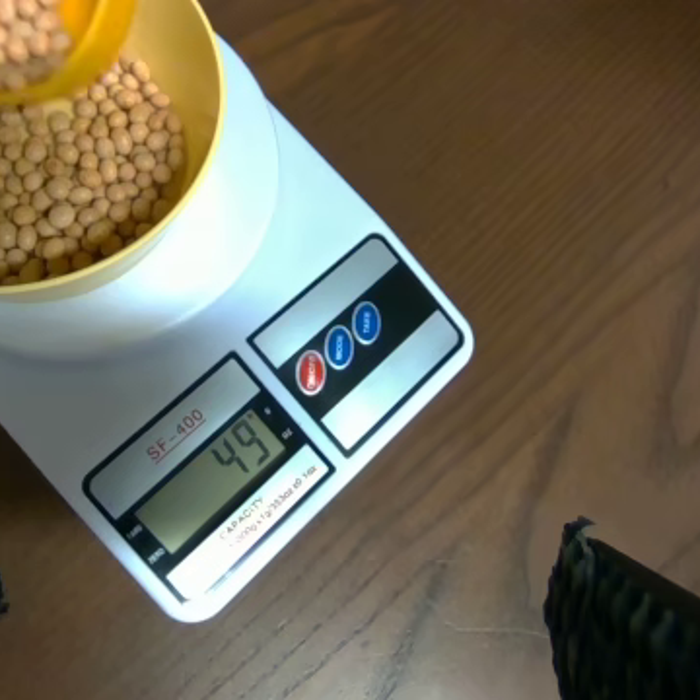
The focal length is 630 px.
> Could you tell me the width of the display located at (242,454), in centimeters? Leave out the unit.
1.8
